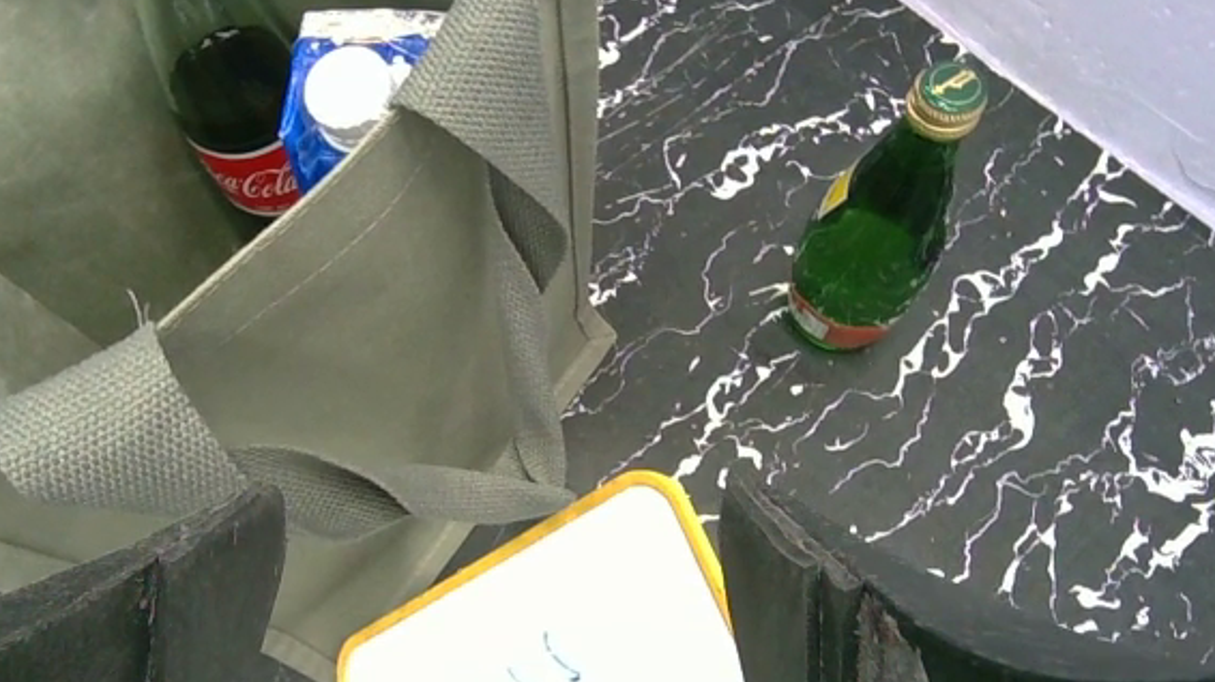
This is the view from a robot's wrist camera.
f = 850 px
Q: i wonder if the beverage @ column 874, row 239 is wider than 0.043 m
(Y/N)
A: Y
